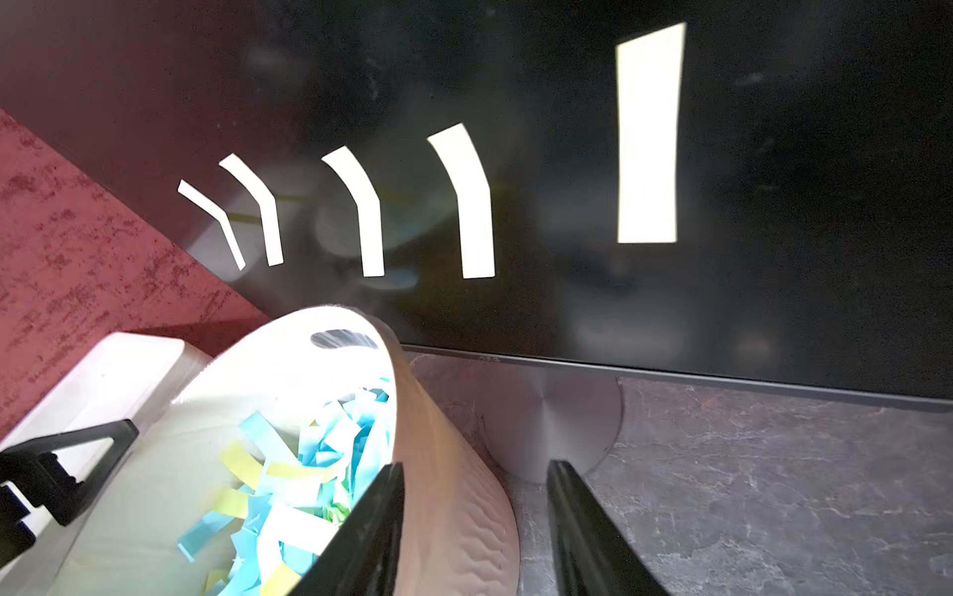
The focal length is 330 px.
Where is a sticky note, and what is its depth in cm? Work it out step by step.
Location: (239, 462)
Opposite edges: (225, 448), (258, 480)
Apparent size = √((258 - 225)² + (480 - 448)²) = 46 px
Actual size ≈ 4.4 cm
Depth = focal length × actual size / apparent size = 330 × 4.4 / 46 = 31.6 cm
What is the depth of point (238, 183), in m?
0.239
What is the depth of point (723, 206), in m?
0.148
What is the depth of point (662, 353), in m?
0.247
